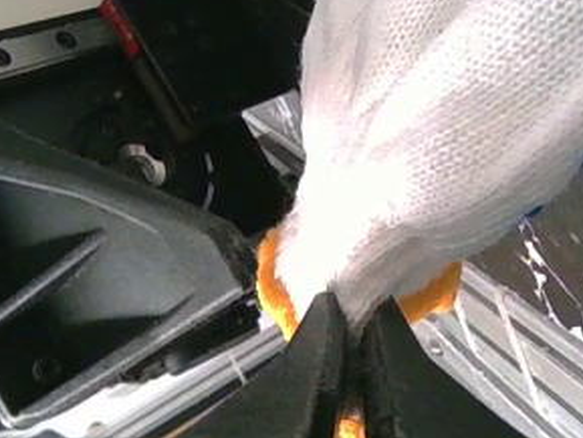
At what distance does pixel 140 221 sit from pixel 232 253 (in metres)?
0.021

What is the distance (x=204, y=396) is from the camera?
0.808 metres

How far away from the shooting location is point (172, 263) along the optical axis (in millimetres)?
144

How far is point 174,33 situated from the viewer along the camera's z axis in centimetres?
22.3

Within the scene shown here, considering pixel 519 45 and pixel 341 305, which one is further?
pixel 341 305

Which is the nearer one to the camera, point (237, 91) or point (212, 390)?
point (237, 91)

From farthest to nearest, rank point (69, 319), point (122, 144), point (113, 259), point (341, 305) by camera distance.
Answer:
1. point (122, 144)
2. point (69, 319)
3. point (113, 259)
4. point (341, 305)

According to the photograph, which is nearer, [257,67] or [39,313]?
[39,313]

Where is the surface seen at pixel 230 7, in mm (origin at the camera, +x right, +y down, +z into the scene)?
(-18, -64, 241)

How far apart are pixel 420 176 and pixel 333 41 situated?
39 millimetres

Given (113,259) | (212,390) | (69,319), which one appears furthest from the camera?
(212,390)

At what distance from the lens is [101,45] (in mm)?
212

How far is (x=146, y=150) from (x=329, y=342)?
0.114 meters

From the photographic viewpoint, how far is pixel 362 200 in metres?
0.126

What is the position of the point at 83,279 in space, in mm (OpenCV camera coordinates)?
(-42, 12, 168)

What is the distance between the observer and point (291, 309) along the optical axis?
0.462 ft

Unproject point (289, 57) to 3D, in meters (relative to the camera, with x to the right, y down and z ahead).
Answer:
(0.000, -0.048, 0.235)

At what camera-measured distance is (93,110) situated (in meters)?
0.209

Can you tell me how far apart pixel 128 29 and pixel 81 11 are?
0.018 metres

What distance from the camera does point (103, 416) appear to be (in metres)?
0.775

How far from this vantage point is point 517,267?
263 millimetres

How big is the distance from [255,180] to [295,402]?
146 mm

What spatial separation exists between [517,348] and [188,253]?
0.667ft
